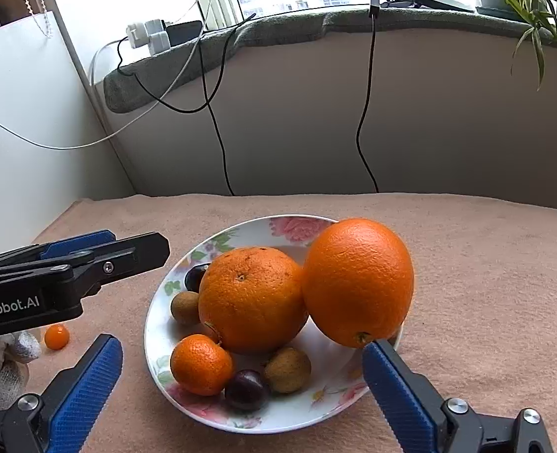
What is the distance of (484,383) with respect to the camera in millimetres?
143

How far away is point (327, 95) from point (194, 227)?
0.822ft

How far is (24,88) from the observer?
351 millimetres

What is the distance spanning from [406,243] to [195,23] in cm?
49.2

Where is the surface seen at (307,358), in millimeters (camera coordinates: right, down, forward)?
(19, 77, 167)

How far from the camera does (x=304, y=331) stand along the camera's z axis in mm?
198

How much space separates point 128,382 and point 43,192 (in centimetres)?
41.4

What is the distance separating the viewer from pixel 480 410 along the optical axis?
0.427 feet

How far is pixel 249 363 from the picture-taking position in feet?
0.581

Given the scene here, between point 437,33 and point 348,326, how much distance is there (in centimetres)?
37.5

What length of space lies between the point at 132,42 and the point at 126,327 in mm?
484

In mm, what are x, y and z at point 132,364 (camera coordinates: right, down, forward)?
(-116, 110, 207)

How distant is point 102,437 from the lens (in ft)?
0.500

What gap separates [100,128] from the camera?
533 mm

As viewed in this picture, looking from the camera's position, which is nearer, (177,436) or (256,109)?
(177,436)

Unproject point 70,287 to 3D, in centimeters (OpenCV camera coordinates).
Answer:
(-7.3, 2.1, 8.9)

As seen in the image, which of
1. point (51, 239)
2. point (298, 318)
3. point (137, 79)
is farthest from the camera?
point (137, 79)

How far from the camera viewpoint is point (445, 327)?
0.604 ft

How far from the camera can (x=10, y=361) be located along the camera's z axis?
0.338ft

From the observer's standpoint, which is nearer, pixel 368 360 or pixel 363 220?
pixel 368 360

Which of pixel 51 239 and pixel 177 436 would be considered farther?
pixel 51 239

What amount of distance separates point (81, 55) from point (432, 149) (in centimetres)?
64.5

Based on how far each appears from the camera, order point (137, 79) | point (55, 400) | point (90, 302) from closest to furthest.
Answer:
point (55, 400)
point (90, 302)
point (137, 79)
